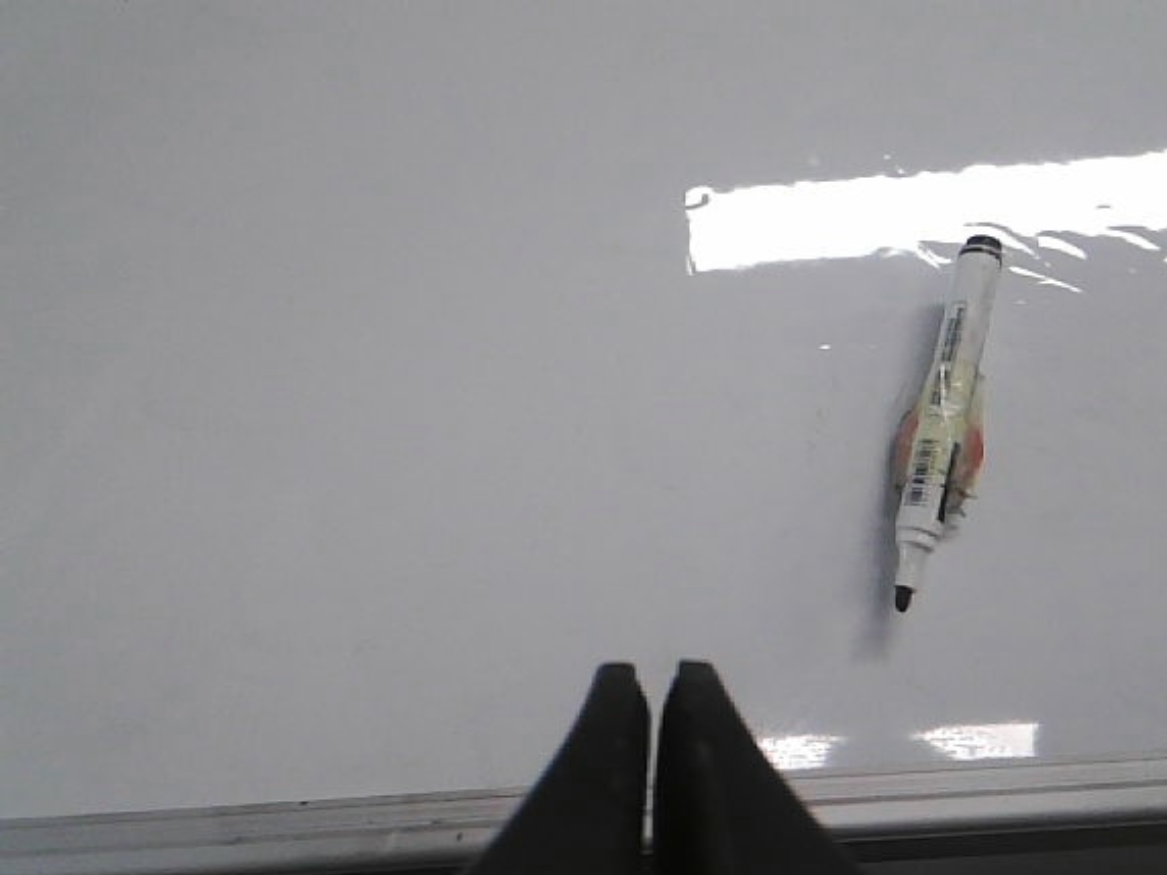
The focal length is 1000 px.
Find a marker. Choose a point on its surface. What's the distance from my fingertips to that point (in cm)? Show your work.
Where the fingertips would meet: pixel (650, 735), depth ≈ 11.6 cm
Marker: pixel (941, 439), depth ≈ 33.1 cm
Forward = object depth - fingertip depth = 33.1 - 11.6 = 21.5 cm
Right of the fingertips ≈ 9.5 cm
Down from the fingertips ≈ -3.6 cm
Straight-line distance = √(forward² + right² + down²) = √(21.5² + 9.5² + (-3.6)²) = 23.8 cm
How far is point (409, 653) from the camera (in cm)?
32.3
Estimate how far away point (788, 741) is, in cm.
31.8
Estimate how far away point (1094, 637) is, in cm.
33.3
